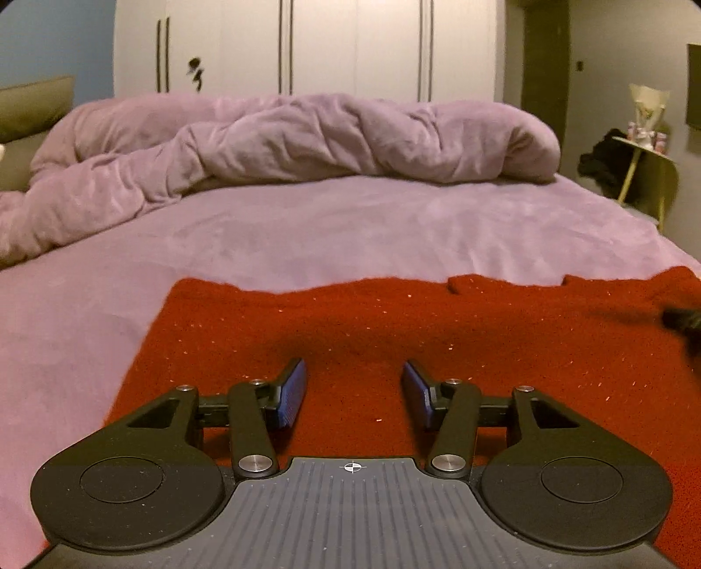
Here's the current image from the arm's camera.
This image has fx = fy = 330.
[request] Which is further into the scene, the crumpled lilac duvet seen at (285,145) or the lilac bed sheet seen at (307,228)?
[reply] the crumpled lilac duvet
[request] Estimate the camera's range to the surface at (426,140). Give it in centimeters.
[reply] 59.9 cm
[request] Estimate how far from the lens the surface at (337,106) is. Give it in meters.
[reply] 0.599 m
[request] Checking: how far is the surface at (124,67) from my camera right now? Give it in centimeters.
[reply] 133.0 cm
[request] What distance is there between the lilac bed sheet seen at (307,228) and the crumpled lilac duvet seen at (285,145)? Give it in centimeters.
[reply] 28.3 cm
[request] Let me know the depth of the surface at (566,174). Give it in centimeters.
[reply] 229.5 cm
